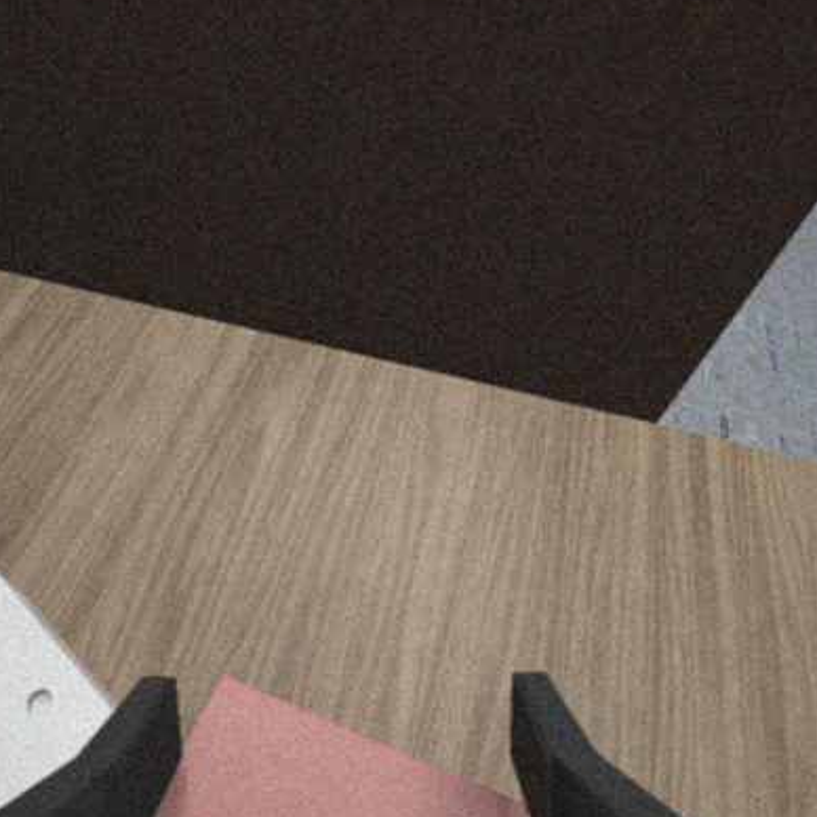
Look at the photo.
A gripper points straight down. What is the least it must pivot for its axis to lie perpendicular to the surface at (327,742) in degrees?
0°
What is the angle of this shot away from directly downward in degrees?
39°
